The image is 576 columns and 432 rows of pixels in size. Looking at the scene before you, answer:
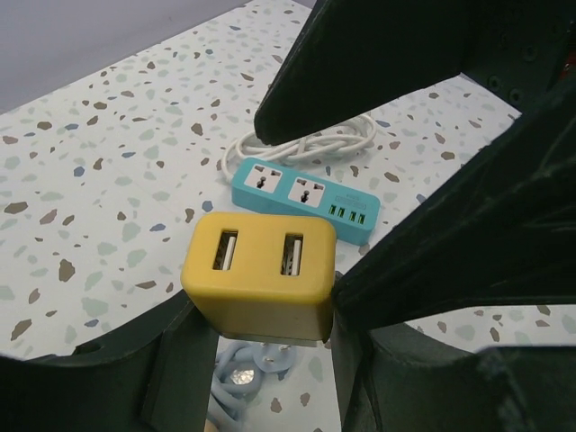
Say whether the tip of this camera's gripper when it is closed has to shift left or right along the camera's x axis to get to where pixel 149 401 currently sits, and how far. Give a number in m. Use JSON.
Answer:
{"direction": "left", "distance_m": 0.020}

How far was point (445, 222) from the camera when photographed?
0.189 feet

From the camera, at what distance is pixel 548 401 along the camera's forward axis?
3.0 cm

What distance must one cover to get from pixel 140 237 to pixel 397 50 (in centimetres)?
31.8

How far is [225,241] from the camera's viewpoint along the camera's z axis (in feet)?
0.322

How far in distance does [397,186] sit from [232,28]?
42.0 cm

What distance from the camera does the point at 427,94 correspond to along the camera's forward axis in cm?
55.3

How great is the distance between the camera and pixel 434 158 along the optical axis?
1.535ft

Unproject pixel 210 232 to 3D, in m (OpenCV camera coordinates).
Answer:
(-0.023, 0.004, 0.096)

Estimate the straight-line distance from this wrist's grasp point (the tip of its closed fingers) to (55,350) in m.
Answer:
0.252

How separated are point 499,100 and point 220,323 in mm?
620

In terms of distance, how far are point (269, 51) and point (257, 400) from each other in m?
0.522

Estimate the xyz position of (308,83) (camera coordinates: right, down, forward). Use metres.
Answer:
(0.005, -0.044, 0.113)

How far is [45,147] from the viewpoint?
417mm

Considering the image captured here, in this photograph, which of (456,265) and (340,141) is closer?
(456,265)

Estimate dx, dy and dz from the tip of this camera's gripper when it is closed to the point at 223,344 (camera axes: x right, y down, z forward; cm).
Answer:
(-5.3, 8.5, 15.7)

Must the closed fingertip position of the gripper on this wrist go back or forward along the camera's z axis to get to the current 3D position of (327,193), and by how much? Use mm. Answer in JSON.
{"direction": "forward", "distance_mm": 228}

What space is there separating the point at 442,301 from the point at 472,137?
0.507m

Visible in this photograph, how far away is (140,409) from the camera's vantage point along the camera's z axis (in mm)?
65

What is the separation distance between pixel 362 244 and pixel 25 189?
0.371m

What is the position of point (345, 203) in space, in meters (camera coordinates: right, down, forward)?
(0.054, -0.016, 0.370)

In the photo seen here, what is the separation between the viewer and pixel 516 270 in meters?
0.068

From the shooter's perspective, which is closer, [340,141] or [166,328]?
[166,328]

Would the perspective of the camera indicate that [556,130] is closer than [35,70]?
Yes

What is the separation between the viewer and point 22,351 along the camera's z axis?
0.287 m

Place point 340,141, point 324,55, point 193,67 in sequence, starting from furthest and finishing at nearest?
1. point 193,67
2. point 340,141
3. point 324,55

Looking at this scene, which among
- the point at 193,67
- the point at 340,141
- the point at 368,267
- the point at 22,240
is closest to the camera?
the point at 368,267
